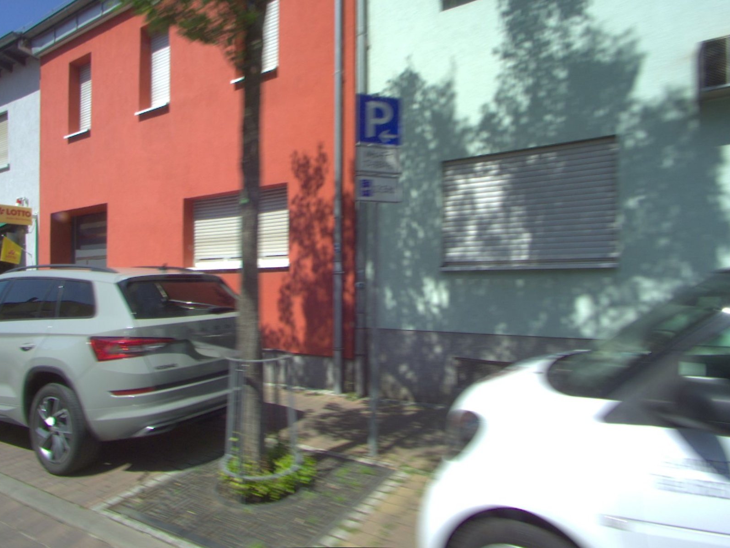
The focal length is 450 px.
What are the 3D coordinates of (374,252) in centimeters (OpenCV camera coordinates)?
(12, -27, 600)

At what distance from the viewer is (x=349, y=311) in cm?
606

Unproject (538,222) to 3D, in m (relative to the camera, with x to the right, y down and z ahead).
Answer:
(1.90, -0.54, 5.09)

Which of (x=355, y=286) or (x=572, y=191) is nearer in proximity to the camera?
(x=572, y=191)

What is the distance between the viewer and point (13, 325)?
12.2 ft

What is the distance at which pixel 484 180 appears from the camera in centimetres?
538

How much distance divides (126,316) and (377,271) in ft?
11.0

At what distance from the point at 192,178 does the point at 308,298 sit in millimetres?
3160

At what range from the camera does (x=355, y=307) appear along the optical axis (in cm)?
602

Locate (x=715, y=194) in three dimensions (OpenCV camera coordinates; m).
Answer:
(3.22, -0.70, 4.36)

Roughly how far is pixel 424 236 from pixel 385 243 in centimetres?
51

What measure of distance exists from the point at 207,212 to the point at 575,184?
18.8 ft

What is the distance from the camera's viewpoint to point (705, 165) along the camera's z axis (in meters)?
4.40

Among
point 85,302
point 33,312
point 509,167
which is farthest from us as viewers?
point 509,167

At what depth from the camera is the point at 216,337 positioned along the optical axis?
3766 millimetres

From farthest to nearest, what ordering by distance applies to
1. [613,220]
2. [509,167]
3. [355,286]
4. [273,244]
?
[273,244], [355,286], [509,167], [613,220]

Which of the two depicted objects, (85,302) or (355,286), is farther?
(355,286)

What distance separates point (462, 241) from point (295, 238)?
7.98 ft

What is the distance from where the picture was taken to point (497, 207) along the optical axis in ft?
17.4

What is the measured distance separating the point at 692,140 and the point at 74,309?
568 cm

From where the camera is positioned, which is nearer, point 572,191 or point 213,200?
point 572,191

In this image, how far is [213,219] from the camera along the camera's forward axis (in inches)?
302

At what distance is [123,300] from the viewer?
3.33 m
